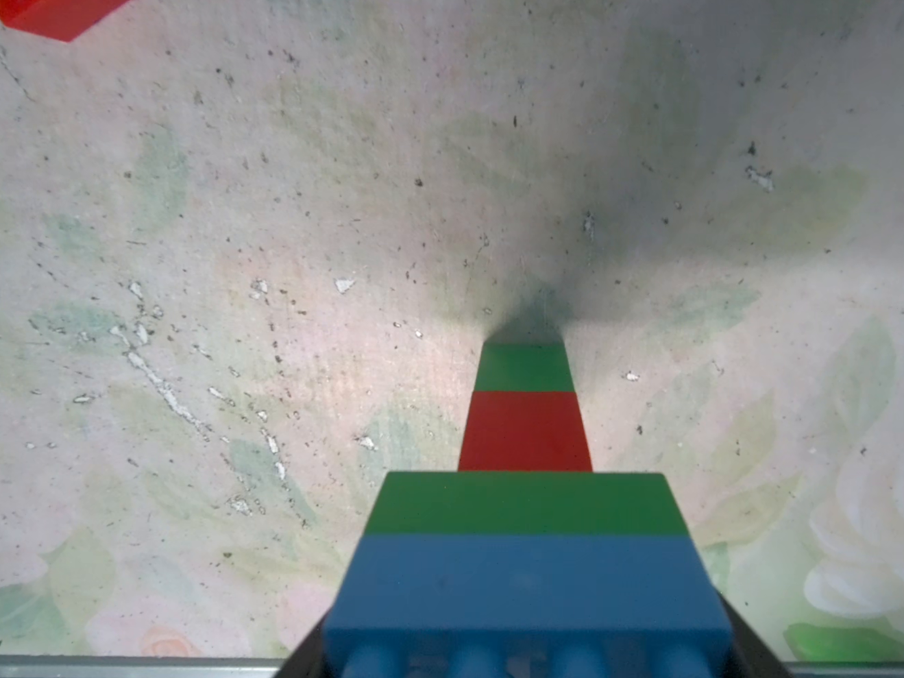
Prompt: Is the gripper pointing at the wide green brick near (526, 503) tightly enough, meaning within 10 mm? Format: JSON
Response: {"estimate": false}

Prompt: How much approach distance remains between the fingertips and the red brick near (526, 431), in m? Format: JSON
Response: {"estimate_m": 0.038}

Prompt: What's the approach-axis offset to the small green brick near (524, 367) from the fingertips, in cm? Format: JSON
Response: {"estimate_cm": 7.5}

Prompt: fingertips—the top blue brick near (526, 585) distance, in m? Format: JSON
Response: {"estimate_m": 0.030}

